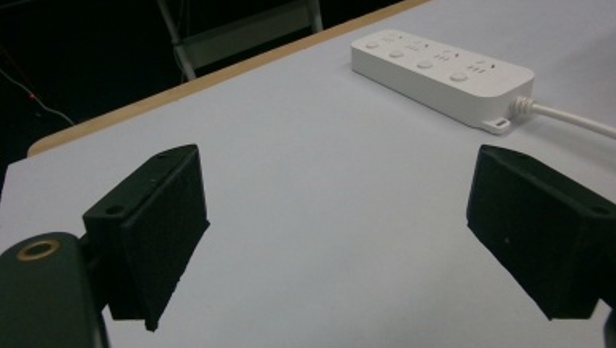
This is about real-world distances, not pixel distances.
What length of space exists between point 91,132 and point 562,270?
551 mm

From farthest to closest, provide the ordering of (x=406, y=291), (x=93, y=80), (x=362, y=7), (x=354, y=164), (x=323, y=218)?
(x=362, y=7) → (x=93, y=80) → (x=354, y=164) → (x=323, y=218) → (x=406, y=291)

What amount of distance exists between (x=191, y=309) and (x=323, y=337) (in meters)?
0.087

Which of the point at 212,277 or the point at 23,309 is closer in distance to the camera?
the point at 23,309

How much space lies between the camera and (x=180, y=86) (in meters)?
0.556

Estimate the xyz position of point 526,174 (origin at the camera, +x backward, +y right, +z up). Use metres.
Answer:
(-0.084, 0.053, 0.000)

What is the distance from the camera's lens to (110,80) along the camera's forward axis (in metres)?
1.711

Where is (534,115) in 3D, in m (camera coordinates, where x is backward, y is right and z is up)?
(-0.307, 0.203, 0.053)

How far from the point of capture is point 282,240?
0.809 feet

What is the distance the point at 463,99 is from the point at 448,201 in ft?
0.357

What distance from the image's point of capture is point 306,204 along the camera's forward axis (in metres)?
0.271

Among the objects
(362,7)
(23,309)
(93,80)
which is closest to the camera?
(23,309)

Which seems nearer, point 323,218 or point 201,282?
point 201,282

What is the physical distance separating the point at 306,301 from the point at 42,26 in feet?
6.171

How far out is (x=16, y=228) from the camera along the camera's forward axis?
0.313 meters

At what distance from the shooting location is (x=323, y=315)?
198 millimetres

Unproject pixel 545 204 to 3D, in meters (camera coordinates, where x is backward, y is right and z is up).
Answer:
(-0.077, 0.054, -0.007)

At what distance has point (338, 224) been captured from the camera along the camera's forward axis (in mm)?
249

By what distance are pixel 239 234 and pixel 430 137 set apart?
18.6 cm

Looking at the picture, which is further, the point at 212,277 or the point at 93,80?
the point at 93,80

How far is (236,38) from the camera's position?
1765 mm

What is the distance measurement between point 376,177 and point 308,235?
78mm

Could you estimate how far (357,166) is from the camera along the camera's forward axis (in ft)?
0.972
